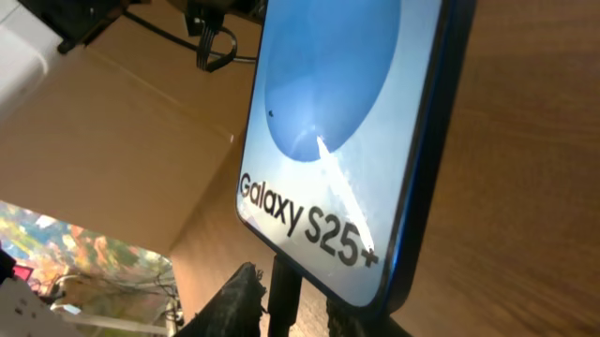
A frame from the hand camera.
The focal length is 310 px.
How far away does the spot at pixel 109,206 sit from the point where this was shot?
79.2 centimeters.
How far away does the spot at pixel 312,192 sit from the point where this was shot?
7.7 centimeters.
How far away does the spot at pixel 135,266 sit from the point where this was shot?
230.8 centimeters.
How far away does the spot at pixel 327,227 sit from the point where this was shot?
7.1 centimeters.
How far away does the spot at pixel 343,140 sit from the point where this was shot?
7.0 centimeters.
